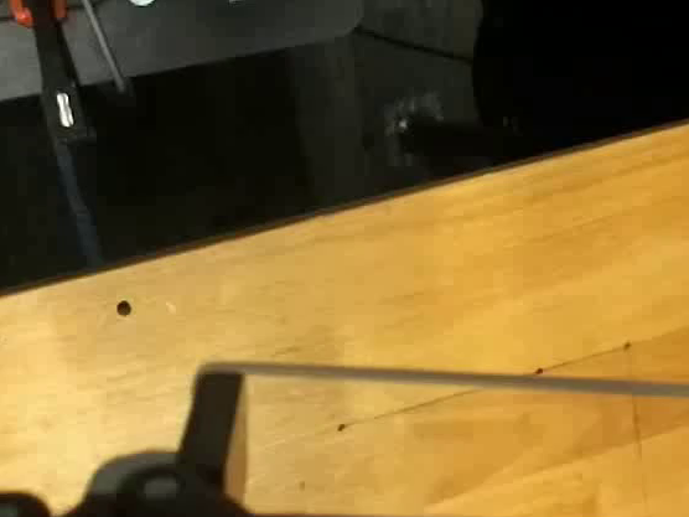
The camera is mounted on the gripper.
### Tell me how far into the scene the surface at <507, 264> sits, measured from the camera. Tell me briefly.
60.7 centimeters.

### Tell me how far into the scene the table at <389, 267> sits, measured from the camera. Tell me briefly.
58.8 centimeters.

### Tell me how far into the scene the surface at <335, 123> sits, measured from the camera. Tell me briefly.
139.0 centimeters.

### Tell me how far into the scene the surface at <403, 492> sits, measured from the camera. Tell me briefly.
62.5 centimeters.

### Tell me how far into the scene the surface at <413, 151> sits, measured from the camera. Tell me briefly.
142.5 centimeters.

### Tell me how far into the scene the surface at <641, 440> sits, measured from the camera. Tell me briefly.
66.1 centimeters.

